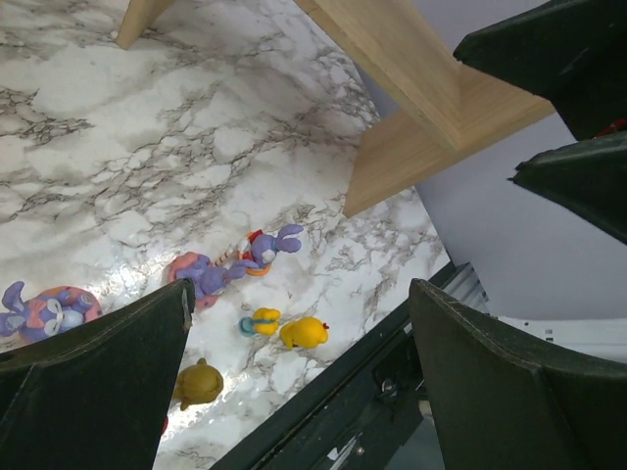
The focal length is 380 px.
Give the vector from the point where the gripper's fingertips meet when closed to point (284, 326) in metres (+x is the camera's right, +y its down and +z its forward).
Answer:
(-0.033, 0.090, 0.334)

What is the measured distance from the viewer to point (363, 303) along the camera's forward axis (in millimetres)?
596

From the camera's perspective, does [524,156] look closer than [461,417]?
No

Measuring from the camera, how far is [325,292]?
1.817 feet

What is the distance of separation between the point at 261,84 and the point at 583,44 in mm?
484

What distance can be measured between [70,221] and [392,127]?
1.641ft

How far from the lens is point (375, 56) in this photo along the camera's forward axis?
1.365 ft

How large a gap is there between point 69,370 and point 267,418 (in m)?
0.406

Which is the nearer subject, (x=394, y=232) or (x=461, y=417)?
(x=461, y=417)

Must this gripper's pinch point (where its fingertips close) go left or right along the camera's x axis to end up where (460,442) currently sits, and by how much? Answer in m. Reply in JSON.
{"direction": "right", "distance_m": 0.043}

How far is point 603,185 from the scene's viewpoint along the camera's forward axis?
0.148 meters

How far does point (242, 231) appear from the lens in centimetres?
49.5

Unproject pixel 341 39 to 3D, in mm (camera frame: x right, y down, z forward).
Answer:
(26, -208, 395)

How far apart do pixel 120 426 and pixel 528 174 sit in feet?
0.515

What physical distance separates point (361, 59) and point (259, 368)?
36.5 cm

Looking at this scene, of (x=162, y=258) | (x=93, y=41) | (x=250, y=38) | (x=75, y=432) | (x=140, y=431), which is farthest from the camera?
(x=250, y=38)

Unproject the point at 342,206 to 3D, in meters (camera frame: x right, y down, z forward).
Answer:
(0.043, -0.056, 0.635)

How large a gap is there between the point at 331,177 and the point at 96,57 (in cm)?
36.2

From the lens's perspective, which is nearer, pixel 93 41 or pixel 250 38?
pixel 93 41

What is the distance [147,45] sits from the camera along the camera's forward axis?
0.492 metres

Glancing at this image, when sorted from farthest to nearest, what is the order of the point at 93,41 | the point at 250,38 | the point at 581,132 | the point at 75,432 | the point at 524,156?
the point at 524,156
the point at 250,38
the point at 93,41
the point at 581,132
the point at 75,432

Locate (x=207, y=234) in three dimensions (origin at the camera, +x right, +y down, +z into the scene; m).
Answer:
(-0.131, -0.006, 0.462)

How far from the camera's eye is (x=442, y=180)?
80.4 cm

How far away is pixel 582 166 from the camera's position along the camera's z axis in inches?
5.55

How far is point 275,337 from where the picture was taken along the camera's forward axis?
477 mm

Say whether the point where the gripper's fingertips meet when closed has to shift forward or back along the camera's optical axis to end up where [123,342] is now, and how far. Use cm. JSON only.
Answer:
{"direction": "back", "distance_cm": 5.2}

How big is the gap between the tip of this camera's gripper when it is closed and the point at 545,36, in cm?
18.1
